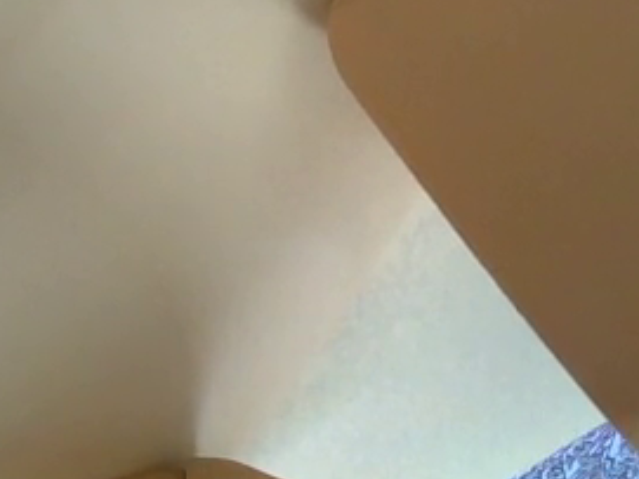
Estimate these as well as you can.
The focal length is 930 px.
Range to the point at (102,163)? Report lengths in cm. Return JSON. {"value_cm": 6.8}
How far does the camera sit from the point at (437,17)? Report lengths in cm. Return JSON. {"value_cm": 6.5}
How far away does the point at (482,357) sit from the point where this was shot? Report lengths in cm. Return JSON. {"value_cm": 12.2}
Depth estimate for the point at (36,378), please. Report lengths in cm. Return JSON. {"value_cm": 7.4}
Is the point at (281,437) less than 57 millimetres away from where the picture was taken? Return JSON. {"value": false}
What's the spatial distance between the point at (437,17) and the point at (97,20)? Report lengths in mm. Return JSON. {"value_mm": 23}
